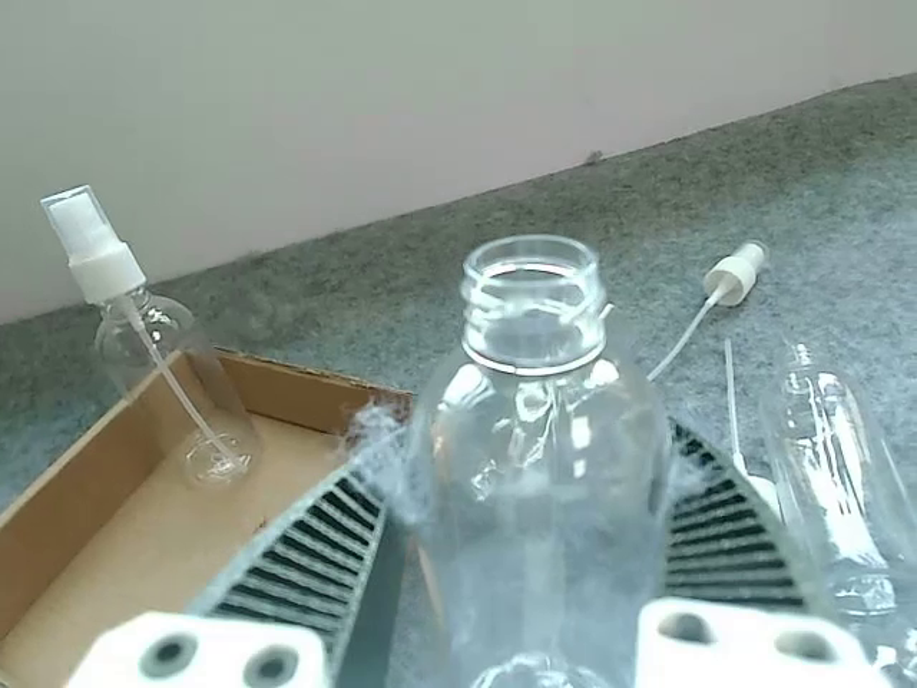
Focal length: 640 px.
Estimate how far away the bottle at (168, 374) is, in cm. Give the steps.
Actual size ≈ 14.6 cm
Edge pixels: (57, 196), (234, 480)
Apparent size = √((234 − 57)² + (480 − 196)²) = 335 px
Depth = focal length × actual size / apparent size = 640 × 14.6 / 335 = 27.9 cm
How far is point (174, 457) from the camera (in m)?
0.296
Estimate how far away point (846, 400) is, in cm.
29.5
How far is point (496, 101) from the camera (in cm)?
44.8
